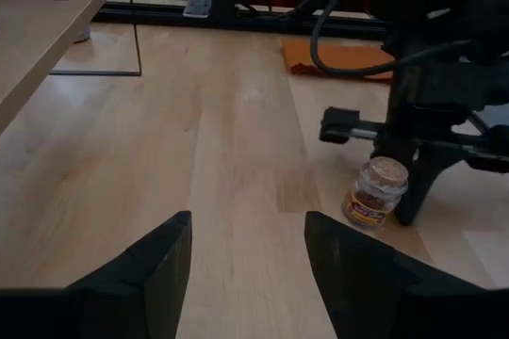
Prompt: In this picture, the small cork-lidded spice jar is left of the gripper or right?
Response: right

